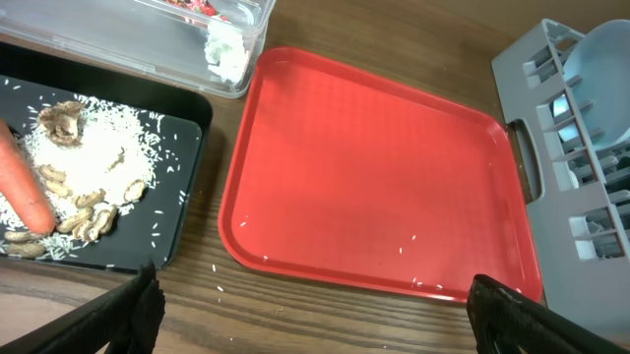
Relative to the gripper, how far over to the left or right is the orange carrot? Answer in mm. Answer in a sentence.
The off-center distance of the orange carrot from the gripper centerline is 238 millimetres to the left.
Move the end effector until it points at the black tray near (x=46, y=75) — how far in each direction, sideways and vertical? Answer in mm. Answer in a sentence.
The end effector points straight at the black tray after shifting 262 millimetres to the left and 27 millimetres up.
What is the remaining forward travel for the fingers to reach the orange carrot? Answer in mm. Answer in a sentence.
In the gripper's forward direction, the gap from the tips to the orange carrot measures 154 millimetres.
If the gripper moves 200 millimetres in the direction it points, is it still short of the black tray, or not? Yes or no?
yes
